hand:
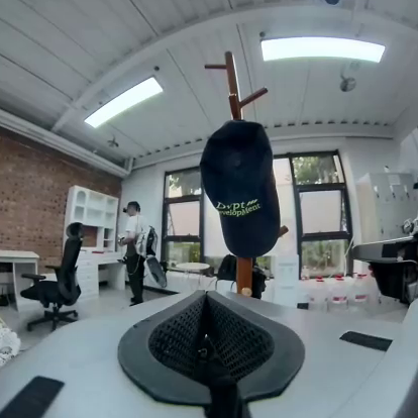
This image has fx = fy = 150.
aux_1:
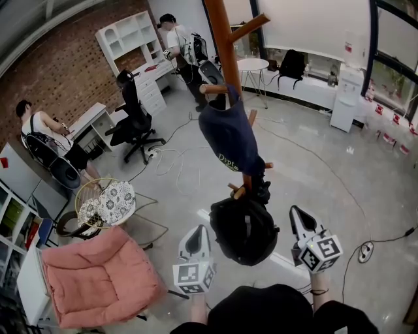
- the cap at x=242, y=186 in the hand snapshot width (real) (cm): 13
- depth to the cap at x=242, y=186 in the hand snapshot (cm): 26
